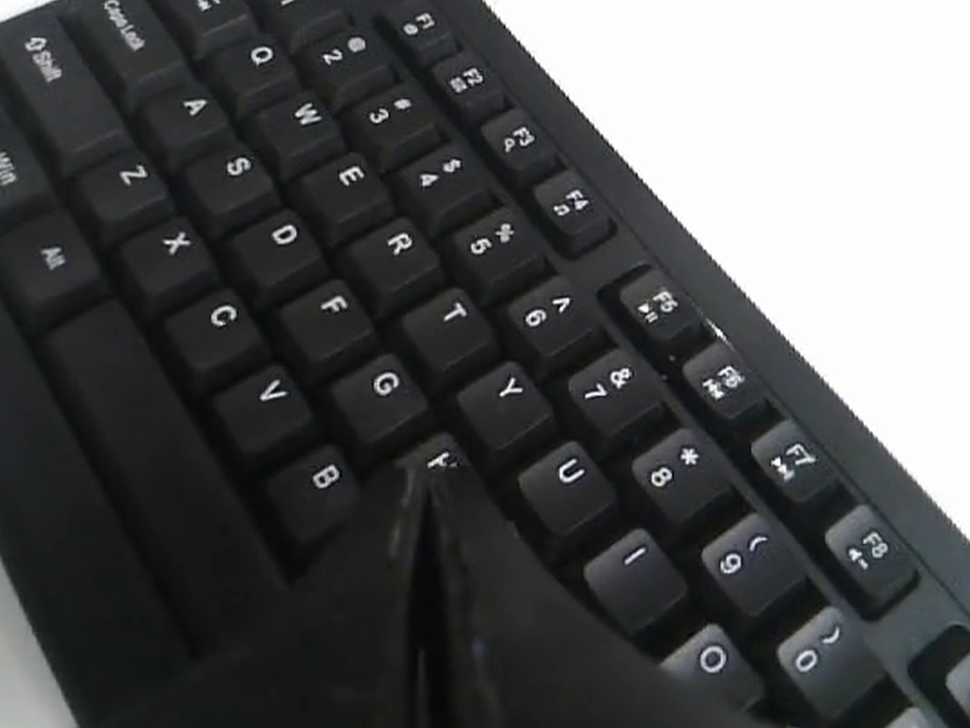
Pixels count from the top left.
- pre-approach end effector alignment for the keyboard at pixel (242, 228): 3.6 centimeters to the left, 2.9 centimeters up.
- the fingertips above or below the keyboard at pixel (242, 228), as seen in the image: Below.
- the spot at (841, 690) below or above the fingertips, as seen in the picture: Below.
